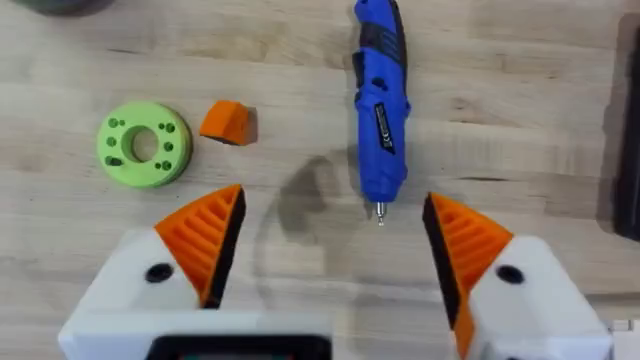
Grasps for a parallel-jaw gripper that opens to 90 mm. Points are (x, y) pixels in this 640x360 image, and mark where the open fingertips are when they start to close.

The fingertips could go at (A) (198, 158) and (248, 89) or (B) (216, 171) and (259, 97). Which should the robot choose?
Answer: A

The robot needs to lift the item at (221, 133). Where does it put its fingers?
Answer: [[199, 116], [248, 122]]

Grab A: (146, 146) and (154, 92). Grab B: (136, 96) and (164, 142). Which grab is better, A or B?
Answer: A

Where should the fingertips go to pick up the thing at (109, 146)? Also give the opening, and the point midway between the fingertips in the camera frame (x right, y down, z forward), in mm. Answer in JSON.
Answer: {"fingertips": [[148, 143], [157, 94]], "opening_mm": 52, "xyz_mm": [-180, -58, 383]}

